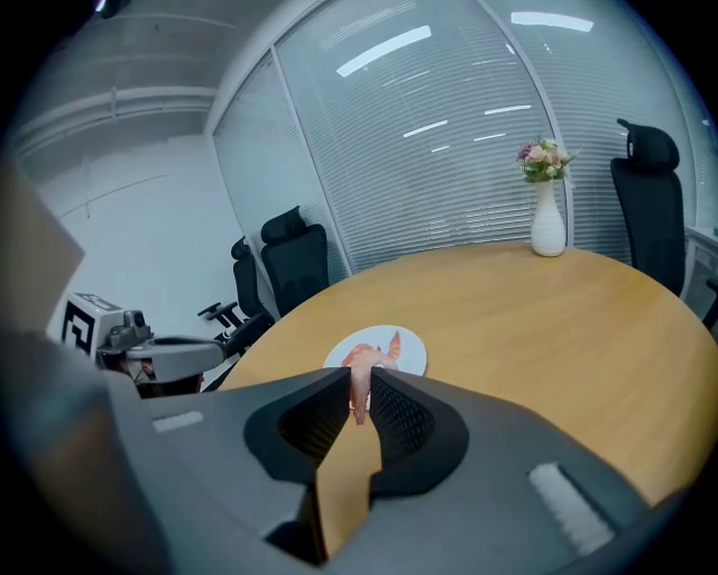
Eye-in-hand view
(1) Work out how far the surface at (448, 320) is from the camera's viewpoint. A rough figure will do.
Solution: Depth: 27 cm.
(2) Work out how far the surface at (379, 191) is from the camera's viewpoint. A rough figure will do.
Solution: Depth: 70 cm.
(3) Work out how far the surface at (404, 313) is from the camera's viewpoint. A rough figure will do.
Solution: Depth: 33 cm.
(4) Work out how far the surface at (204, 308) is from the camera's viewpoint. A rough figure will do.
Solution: Depth: 123 cm.
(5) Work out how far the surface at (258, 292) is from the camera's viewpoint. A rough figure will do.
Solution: Depth: 151 cm.
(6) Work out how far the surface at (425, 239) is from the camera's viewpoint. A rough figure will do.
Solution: Depth: 71 cm.
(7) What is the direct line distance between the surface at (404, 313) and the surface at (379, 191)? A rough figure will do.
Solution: Approximately 61 cm.
